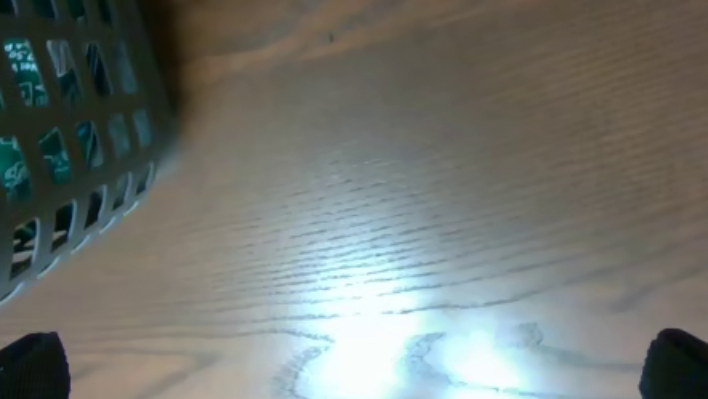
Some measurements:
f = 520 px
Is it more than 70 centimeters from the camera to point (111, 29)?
no

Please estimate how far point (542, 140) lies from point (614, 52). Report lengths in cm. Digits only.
5.6

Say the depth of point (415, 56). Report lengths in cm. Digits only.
28.2

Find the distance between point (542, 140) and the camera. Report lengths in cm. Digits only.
28.0

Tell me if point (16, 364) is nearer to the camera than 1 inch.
no

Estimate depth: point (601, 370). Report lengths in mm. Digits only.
310

